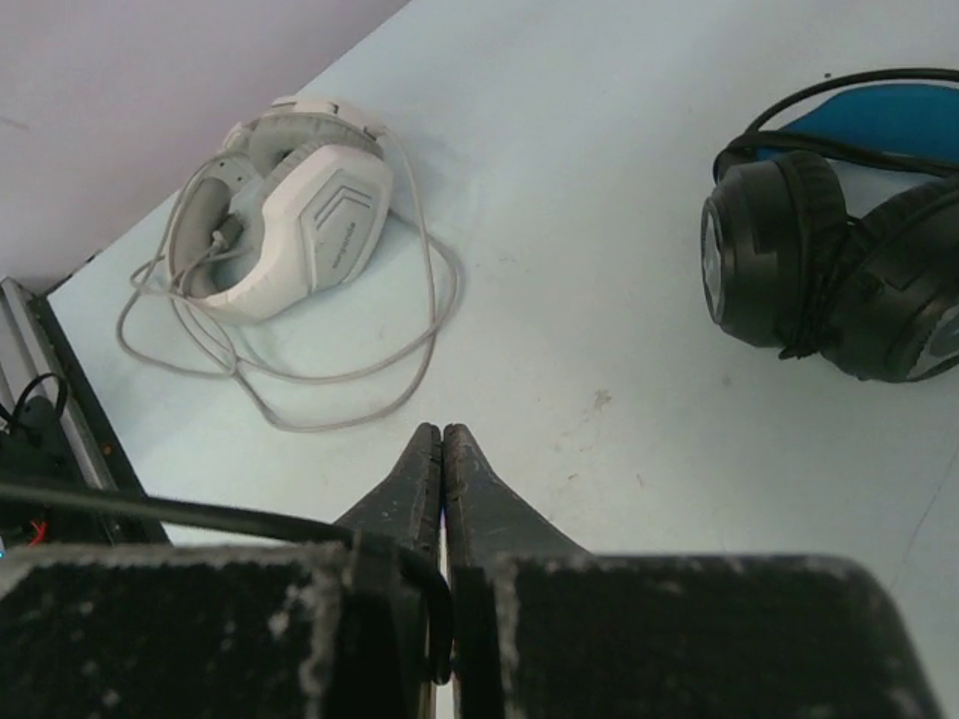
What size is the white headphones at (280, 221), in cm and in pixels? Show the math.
True size: about 18.6 cm
Edges: (217, 309), (360, 113)
Size in the image = sqrt((360 - 217)^2 + (309 - 113)^2) = 243 px
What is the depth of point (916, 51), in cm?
44.7
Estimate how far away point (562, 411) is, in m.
0.395
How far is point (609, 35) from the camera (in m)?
0.567
